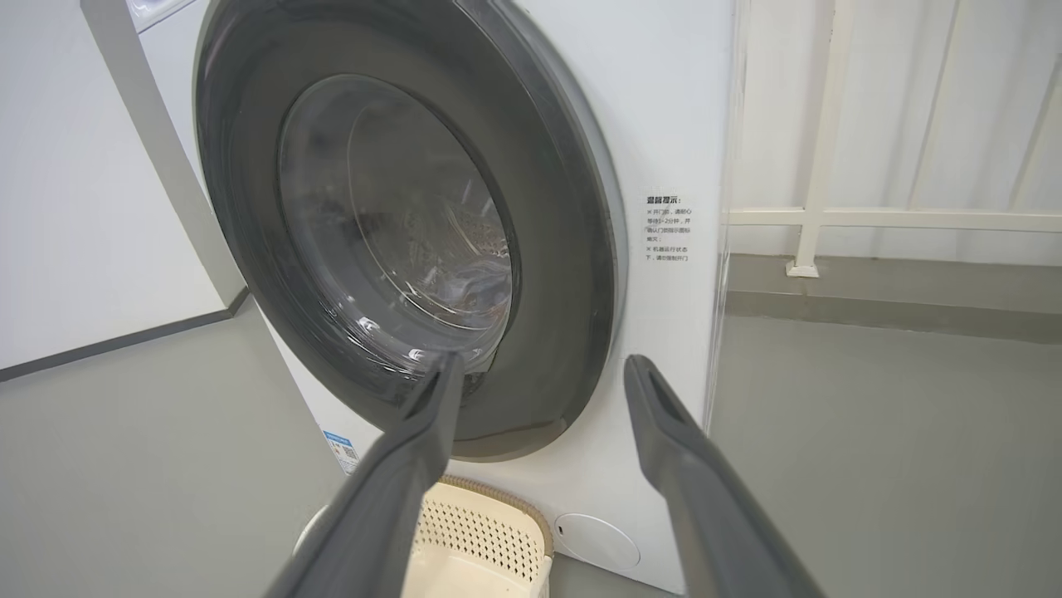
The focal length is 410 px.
Prompt: how big is the printed notice at x=669, y=217 lengthwise
A. 27 millimetres
B. 10 millimetres
C. 16 millimetres
D. 46 millimetres
Response: D.

Prompt: Determine whether the printed notice at x=669, y=217 is wider than 14 millimetres.
A. No
B. Yes
Response: B.

Prompt: How far away does the printed notice at x=669, y=217 sit from the point where this was shot?
A. 166 millimetres
B. 275 millimetres
Response: B.

